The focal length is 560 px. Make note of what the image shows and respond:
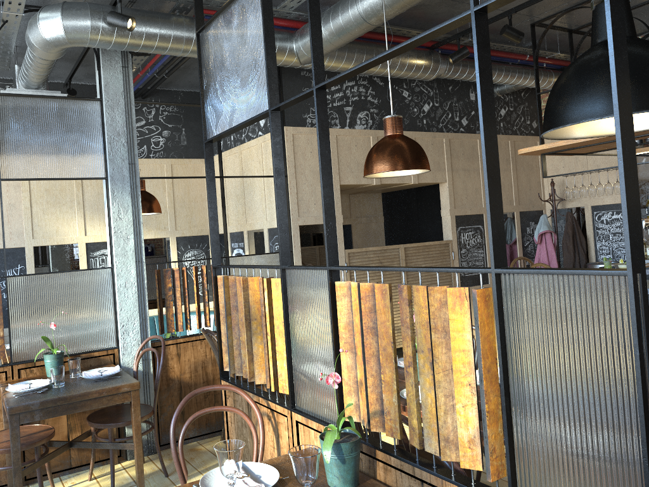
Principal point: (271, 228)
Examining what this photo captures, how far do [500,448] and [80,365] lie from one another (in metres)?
2.94

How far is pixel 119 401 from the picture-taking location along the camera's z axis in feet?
11.1

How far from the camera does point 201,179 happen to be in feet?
21.1

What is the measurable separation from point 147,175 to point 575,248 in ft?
15.6

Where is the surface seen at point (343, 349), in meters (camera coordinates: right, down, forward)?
(0.26, 0.43, 2.00)

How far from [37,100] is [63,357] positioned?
1821 mm

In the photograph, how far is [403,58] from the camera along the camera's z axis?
4.81 meters

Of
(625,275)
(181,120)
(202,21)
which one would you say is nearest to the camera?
(625,275)

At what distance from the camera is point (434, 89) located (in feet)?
19.2

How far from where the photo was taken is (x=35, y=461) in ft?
10.7

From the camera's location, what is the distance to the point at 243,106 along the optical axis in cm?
260

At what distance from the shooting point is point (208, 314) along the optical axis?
4.49 m

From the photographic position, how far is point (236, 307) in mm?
2797

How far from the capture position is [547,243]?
619cm

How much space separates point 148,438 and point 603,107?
12.0 feet

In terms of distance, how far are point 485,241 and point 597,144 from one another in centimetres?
172

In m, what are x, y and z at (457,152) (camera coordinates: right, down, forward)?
(1.99, -0.82, 5.97)

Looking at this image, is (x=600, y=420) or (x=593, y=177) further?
(x=593, y=177)

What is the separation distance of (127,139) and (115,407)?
195 cm

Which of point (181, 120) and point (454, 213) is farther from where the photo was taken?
point (181, 120)

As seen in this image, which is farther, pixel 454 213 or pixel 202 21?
pixel 454 213

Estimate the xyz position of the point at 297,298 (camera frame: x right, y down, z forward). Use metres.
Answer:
(0.11, 0.28, 2.27)

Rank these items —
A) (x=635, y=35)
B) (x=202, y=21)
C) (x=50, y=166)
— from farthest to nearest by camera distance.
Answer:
1. (x=50, y=166)
2. (x=202, y=21)
3. (x=635, y=35)
